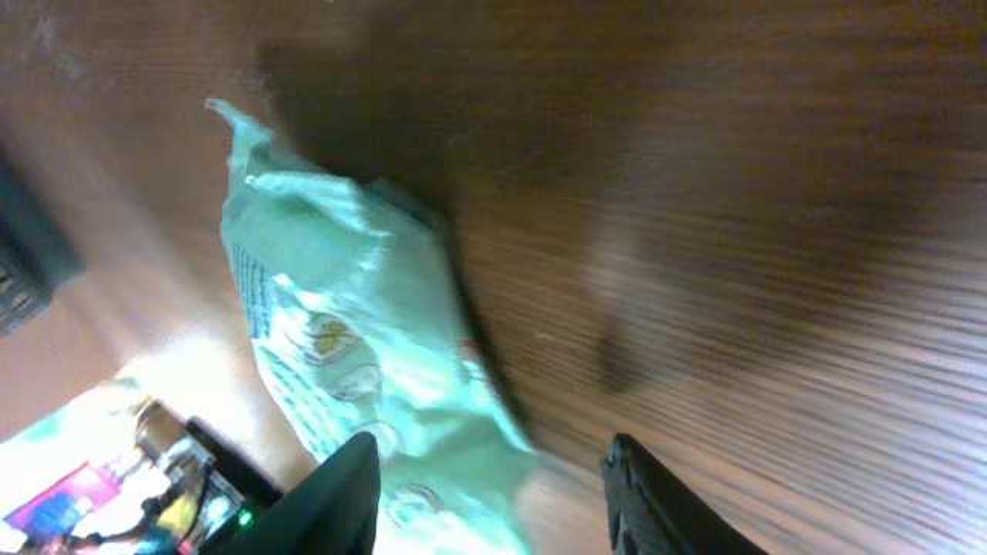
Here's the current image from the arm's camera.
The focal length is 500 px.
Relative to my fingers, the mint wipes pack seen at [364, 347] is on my left.
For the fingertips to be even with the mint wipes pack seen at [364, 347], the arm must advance 1 in.
